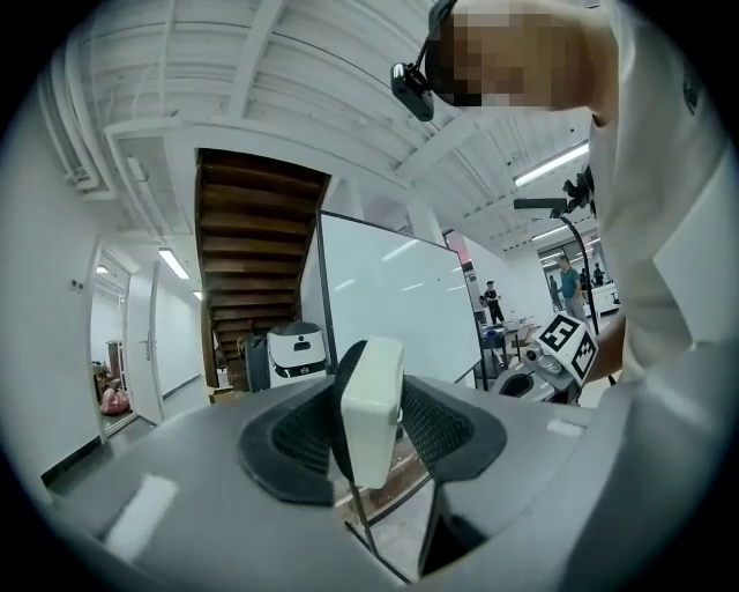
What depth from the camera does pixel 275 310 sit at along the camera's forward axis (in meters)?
2.60

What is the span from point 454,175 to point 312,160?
1.83 metres

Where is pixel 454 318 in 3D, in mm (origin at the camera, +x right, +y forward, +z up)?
(553, 1079, -161)

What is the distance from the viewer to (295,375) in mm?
1470

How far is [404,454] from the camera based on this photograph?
3.137ft

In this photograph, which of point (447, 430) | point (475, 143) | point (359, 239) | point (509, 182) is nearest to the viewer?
point (447, 430)

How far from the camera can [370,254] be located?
758 millimetres

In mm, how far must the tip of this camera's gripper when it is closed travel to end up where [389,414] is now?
37

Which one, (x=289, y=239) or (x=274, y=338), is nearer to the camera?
(x=274, y=338)

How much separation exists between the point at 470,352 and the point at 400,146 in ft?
6.74

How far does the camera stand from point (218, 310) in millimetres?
2047

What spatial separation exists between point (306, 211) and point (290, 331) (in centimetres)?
129.8

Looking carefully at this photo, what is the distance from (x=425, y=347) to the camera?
33.04 inches

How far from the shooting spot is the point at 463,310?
1198mm

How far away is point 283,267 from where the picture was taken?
2194 mm

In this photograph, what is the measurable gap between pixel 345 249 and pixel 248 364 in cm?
242.1

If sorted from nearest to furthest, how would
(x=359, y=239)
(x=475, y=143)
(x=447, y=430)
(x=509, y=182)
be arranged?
(x=447, y=430), (x=359, y=239), (x=475, y=143), (x=509, y=182)

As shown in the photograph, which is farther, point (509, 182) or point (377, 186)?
point (509, 182)

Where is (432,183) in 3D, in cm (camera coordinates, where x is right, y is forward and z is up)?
(84.8, 208.0, 151.6)

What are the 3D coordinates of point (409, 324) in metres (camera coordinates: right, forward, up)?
(0.184, 0.805, -0.142)

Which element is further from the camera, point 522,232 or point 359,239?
point 522,232

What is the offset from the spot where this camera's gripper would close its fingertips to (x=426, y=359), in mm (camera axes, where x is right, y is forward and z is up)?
(274, 713, -272)

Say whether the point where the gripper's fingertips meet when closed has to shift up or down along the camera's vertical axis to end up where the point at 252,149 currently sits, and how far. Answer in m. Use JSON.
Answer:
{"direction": "up", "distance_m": 1.192}

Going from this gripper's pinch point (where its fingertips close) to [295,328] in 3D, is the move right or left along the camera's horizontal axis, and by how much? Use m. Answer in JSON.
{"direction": "left", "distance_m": 0.737}

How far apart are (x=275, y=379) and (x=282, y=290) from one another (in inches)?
56.92

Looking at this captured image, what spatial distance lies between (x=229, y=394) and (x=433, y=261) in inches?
96.08

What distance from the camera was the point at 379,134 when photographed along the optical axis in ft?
4.40
